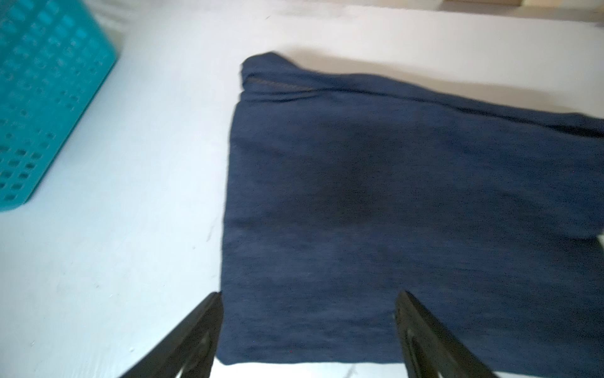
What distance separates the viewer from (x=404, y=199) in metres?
0.188

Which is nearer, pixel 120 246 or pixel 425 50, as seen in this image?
pixel 120 246

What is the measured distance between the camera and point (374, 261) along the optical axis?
0.181 m

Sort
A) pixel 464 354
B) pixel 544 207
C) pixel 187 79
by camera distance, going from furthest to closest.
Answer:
pixel 187 79, pixel 544 207, pixel 464 354

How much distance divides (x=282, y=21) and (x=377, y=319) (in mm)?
309

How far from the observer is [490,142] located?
191 mm

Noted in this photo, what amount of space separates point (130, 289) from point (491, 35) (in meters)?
0.461

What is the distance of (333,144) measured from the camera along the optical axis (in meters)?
0.200

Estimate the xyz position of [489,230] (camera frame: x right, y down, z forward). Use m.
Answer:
(0.152, 0.037, 0.178)

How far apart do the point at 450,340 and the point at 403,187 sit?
5.41 inches

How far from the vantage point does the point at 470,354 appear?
0.200 ft

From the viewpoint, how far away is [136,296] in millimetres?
198

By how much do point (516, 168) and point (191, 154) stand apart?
1.014ft

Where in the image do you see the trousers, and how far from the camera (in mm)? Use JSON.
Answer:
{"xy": [392, 213], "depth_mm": 187}

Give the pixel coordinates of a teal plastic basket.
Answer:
(49, 98)

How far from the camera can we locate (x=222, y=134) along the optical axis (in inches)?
8.89

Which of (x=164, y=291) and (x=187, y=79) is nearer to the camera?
(x=164, y=291)

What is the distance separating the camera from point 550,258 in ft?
0.558

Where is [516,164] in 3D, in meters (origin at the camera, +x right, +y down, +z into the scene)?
(0.184, -0.016, 0.187)
